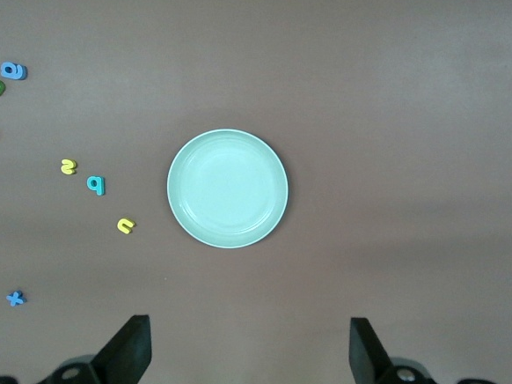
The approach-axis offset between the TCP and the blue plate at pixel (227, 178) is 42.0 centimeters.
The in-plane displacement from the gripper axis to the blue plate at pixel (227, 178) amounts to 6.7 centimeters to the left and 5.0 centimeters up.
